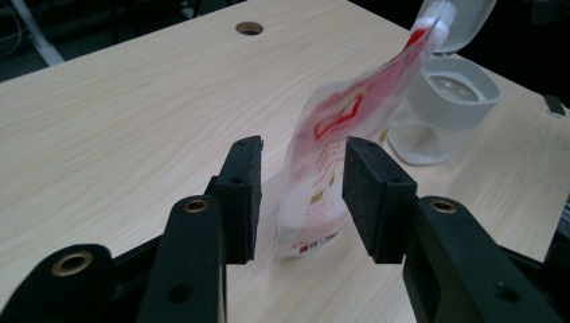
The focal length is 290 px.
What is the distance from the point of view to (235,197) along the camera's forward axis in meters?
0.078

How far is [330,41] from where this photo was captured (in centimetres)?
51.5

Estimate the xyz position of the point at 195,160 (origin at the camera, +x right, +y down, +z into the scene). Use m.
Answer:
(-0.101, -0.001, 0.329)

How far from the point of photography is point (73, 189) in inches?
11.56

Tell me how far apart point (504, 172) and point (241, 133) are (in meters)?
0.334

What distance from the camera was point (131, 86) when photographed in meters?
0.393

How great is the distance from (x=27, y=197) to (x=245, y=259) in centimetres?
31.2

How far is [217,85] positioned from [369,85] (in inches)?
12.02

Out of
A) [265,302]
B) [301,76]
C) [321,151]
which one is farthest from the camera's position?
[301,76]

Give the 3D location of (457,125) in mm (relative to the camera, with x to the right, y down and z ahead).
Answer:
(178, -37, 299)

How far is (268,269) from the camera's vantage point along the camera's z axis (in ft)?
0.868

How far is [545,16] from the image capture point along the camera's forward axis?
0.266m

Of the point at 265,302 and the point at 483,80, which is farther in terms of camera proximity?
the point at 483,80

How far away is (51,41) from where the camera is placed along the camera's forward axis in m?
1.436

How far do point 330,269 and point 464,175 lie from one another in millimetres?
214

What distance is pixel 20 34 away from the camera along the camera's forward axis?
1392mm

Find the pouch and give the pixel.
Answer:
(339, 141)

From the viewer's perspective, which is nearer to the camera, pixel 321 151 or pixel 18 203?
pixel 321 151
